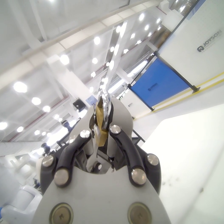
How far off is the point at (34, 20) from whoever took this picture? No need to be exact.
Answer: 216 centimetres.
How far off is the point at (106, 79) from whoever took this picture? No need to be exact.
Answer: 617 centimetres.
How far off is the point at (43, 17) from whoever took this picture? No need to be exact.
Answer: 228 centimetres.
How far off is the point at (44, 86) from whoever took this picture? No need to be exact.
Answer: 374 centimetres.
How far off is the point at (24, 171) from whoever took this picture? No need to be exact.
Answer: 479 centimetres.
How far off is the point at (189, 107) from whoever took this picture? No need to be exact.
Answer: 191 centimetres.
